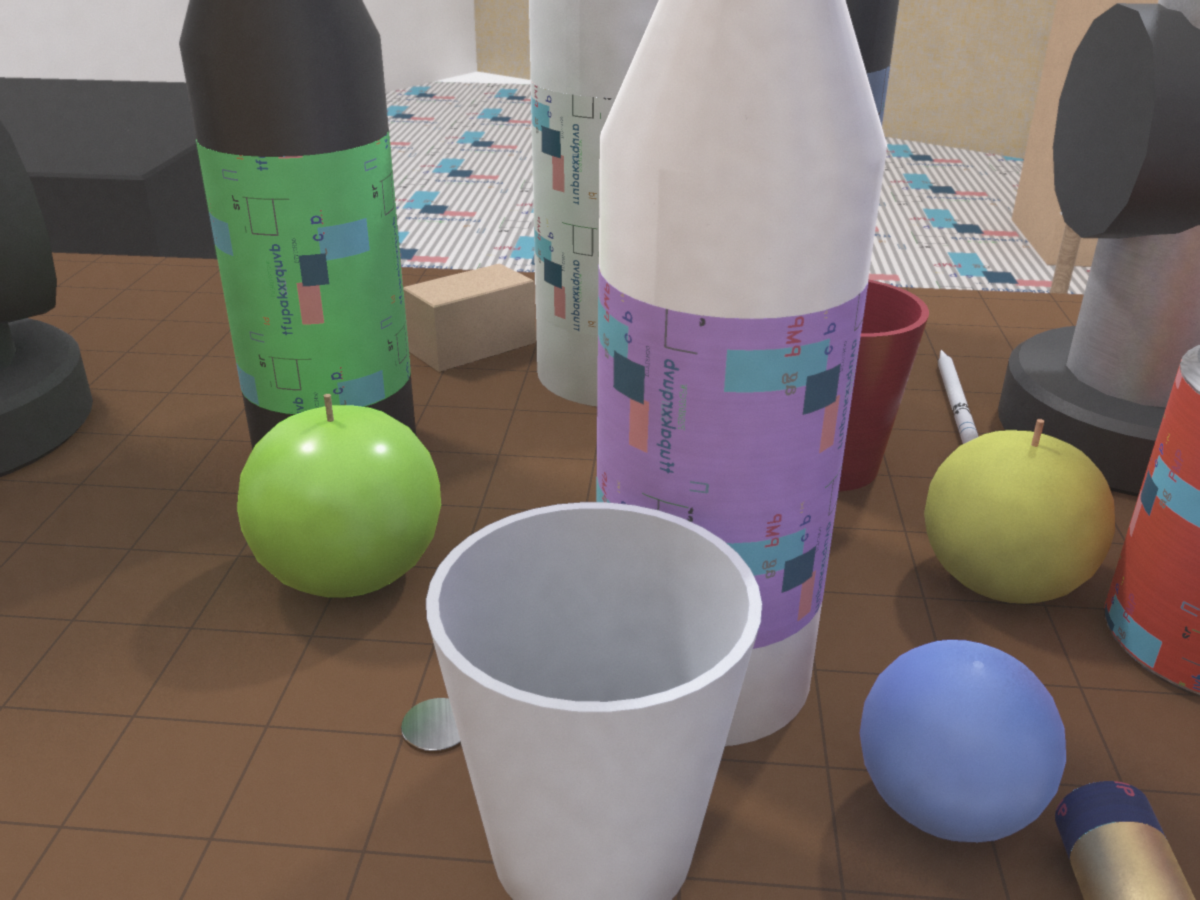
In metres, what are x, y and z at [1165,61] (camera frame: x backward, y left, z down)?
(-0.405, -0.216, -0.148)

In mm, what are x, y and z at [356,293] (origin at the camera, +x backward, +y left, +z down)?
(-436, 100, -64)

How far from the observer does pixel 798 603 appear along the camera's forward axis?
1.070 ft

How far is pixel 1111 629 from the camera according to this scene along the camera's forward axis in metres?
0.389

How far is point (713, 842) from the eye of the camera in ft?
1.023

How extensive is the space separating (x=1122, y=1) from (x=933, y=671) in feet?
8.743

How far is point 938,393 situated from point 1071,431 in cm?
9.4

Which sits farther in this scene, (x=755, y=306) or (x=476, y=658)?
(x=476, y=658)

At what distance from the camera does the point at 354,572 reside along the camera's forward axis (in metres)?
0.381

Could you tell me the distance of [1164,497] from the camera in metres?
0.354

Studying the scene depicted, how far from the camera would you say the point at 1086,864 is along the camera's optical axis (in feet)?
0.937

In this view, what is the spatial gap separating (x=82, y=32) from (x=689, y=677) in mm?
3846

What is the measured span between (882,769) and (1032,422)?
0.256 meters

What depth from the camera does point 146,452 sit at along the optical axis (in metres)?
0.504

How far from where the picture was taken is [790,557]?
31.3 centimetres

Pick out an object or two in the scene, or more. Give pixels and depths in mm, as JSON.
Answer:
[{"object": "box", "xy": [470, 316], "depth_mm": 579}, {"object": "ball", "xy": [963, 741], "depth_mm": 283}]

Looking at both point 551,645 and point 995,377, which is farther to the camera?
point 995,377

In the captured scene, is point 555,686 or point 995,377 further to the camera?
point 995,377
